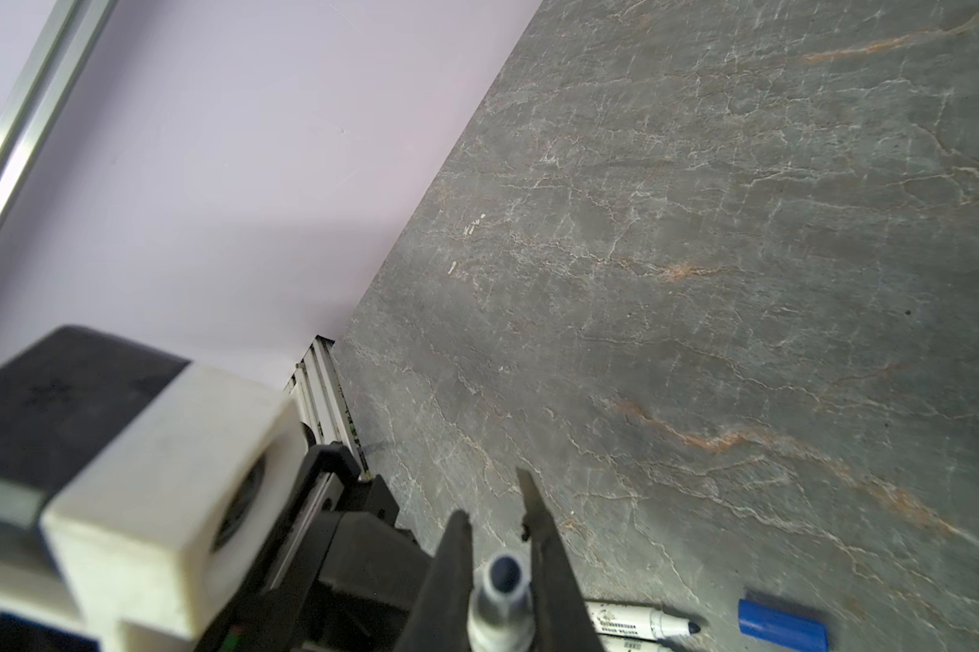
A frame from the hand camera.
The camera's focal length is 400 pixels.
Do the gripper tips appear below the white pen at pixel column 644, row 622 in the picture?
no
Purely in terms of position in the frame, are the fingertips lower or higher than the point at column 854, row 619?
higher
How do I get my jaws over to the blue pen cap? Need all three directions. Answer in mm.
139 millimeters to the right, 124 millimeters down and 39 millimeters forward
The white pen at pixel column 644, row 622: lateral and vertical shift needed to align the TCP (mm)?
83 millimeters to the right and 163 millimeters down
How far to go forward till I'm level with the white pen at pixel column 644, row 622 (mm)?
64 millimeters
